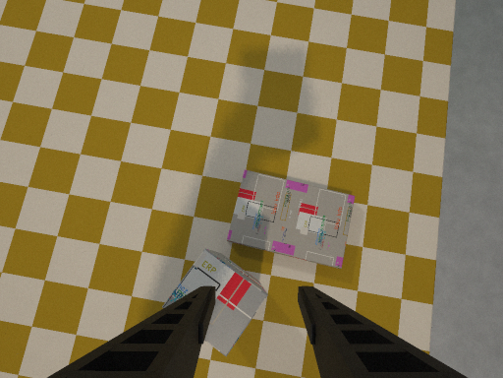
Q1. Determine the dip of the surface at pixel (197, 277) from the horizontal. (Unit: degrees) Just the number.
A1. 0

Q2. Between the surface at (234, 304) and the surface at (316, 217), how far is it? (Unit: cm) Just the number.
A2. 20.2

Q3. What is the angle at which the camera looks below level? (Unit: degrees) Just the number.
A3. 79

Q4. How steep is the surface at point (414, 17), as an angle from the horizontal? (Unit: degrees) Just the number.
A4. 0

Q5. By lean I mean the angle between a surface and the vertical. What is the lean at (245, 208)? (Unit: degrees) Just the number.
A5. 90

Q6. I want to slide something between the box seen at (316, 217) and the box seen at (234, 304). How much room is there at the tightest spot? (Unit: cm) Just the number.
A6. 1.6

